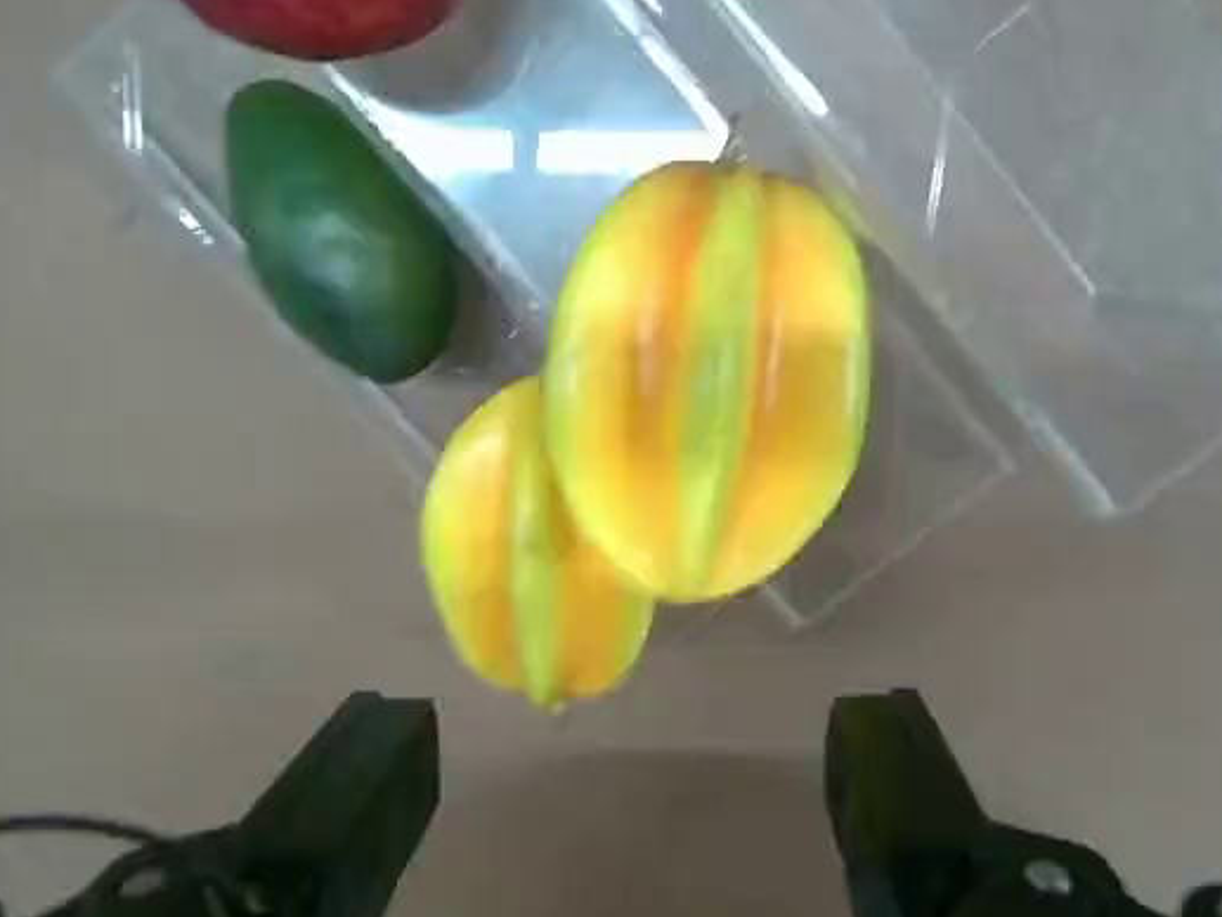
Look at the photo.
Suppose the fingers open to 3 cm. Is the green avocado too wide to slip between them?
A. No B. Yes

B

Is it left or right that the green avocado needs to move in order to be horizontally centred in the image?
A. right B. left

A

